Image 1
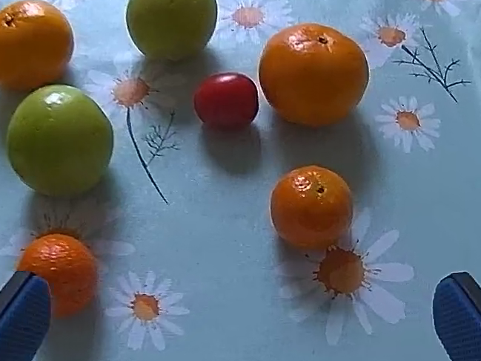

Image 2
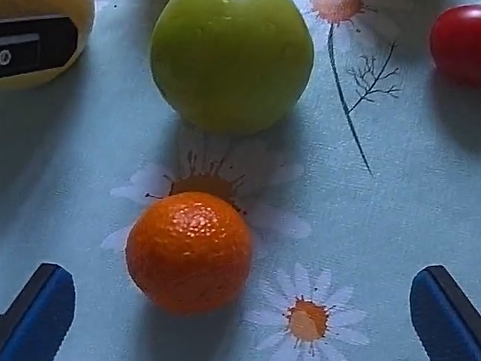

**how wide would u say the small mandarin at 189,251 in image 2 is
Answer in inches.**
1.4 inches

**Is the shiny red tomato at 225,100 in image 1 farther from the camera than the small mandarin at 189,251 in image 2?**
yes

